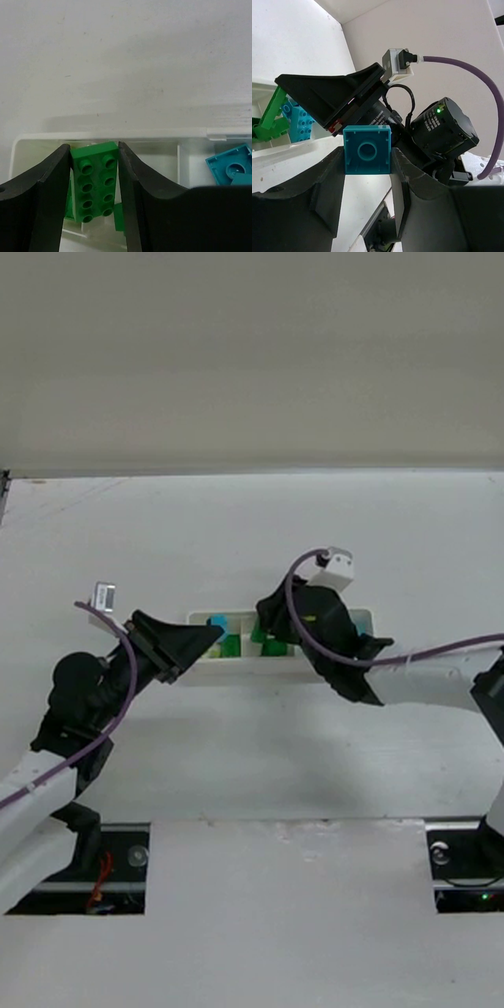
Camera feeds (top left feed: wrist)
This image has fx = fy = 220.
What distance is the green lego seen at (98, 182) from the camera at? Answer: 5.9 inches
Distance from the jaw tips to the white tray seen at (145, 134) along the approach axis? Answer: 0.6 inches
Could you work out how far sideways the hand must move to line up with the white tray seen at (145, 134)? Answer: right by 1.5 inches
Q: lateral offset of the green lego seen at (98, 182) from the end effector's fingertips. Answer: right by 0.1 inches
